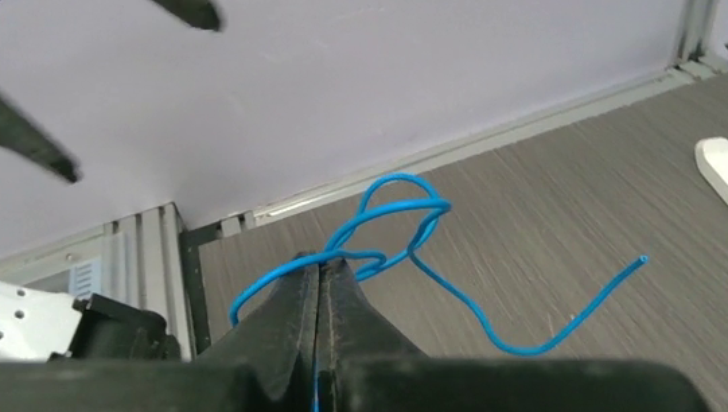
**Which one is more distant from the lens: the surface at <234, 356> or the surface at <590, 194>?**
the surface at <590, 194>

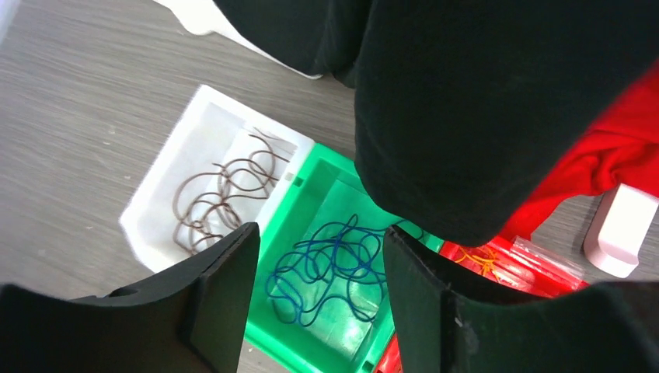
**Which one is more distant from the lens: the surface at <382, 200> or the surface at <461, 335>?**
the surface at <382, 200>

